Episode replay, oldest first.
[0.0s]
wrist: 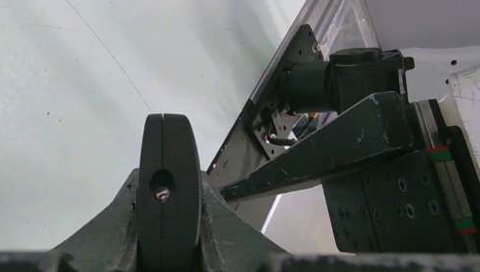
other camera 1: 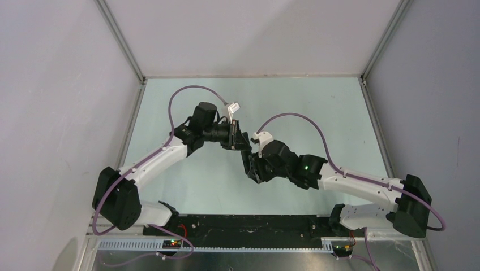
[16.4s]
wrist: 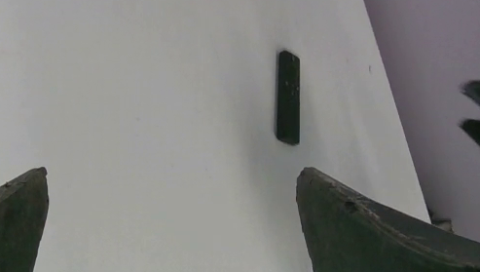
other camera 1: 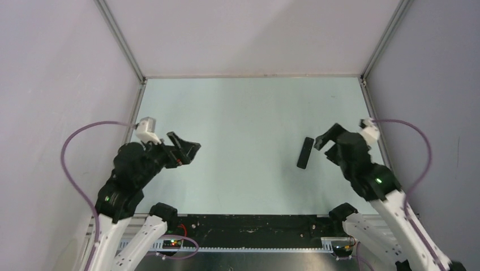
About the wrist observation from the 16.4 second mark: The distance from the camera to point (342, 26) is 820 millimeters.
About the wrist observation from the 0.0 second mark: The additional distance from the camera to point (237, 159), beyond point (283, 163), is 286 millimeters.
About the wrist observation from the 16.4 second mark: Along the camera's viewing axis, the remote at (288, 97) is 650 millimeters out.
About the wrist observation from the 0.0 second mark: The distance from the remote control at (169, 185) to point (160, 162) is 6 millimeters.
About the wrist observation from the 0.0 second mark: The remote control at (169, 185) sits 95 millimeters from the camera.
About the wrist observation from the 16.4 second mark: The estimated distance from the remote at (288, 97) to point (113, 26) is 289 millimeters.
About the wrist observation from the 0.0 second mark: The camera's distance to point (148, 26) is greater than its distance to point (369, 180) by 181 millimeters.
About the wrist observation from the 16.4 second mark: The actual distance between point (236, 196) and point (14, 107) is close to 286 millimeters.
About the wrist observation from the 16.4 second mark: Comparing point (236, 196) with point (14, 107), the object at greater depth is point (236, 196).
